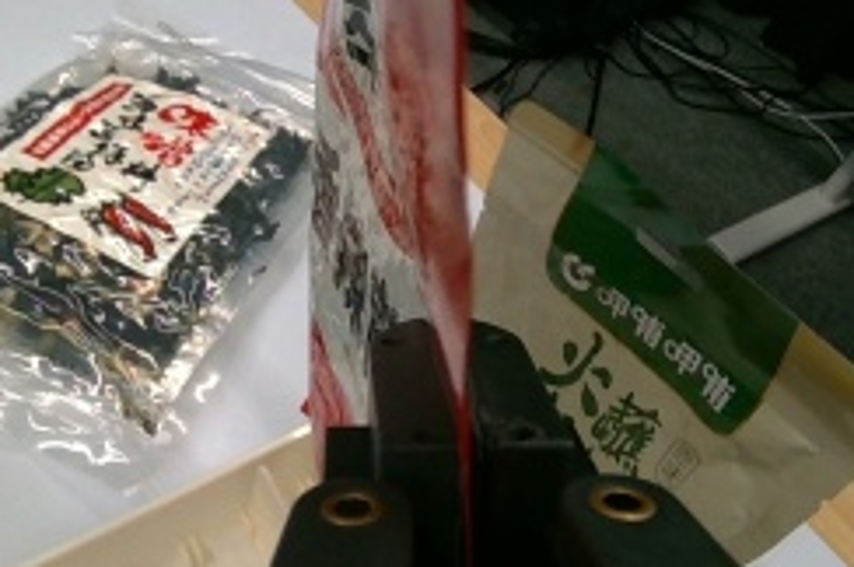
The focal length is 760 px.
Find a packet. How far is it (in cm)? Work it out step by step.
Position in the image: (715, 407)
Opposite edges: (484, 205), (822, 499)
Size in the image = sqrt((822 - 484)**2 + (499 - 205)**2) = 448 px
True size ~ 12.5 cm
Distance = focal length * true size / size in the image = 760 * 12.5 / 448 = 21.2 cm
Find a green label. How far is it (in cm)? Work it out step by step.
Position in the image: (638, 267)
Opposite edges: (569, 208), (764, 383)
Size in the image = sqrt((764 - 569)**2 + (383 - 208)**2) = 262 px
True size ~ 7.0 cm
Distance = focal length * true size / size in the image = 760 * 7.0 / 262 = 20.3 cm
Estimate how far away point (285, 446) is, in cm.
27.1
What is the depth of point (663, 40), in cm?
184.9
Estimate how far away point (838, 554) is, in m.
0.367
